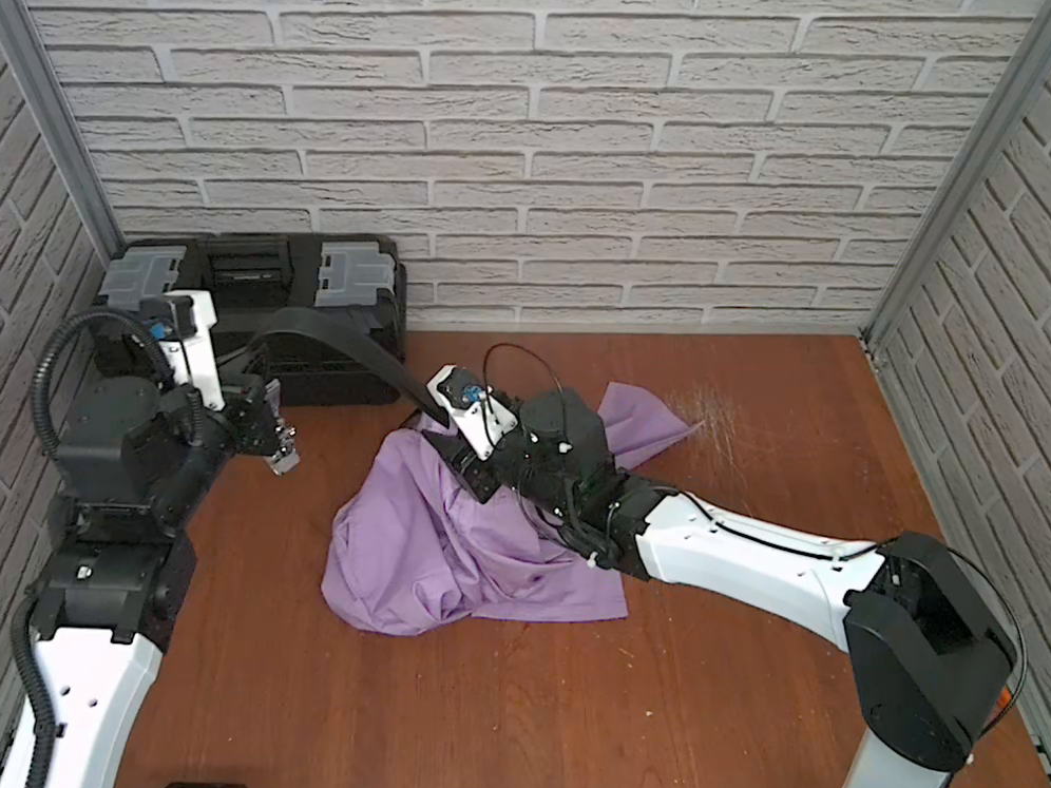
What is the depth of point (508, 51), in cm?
92.4
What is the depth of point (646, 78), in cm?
95.4
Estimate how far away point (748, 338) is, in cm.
123.1
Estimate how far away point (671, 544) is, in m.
0.601
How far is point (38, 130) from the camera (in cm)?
96.2
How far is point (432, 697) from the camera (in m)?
0.869
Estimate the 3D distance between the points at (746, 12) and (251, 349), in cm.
69.0
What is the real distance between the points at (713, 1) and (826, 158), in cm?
29.2
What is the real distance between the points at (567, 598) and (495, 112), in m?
0.627
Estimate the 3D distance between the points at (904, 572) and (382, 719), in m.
0.570
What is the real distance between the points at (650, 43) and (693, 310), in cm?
46.4
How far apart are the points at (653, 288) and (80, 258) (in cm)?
85.0
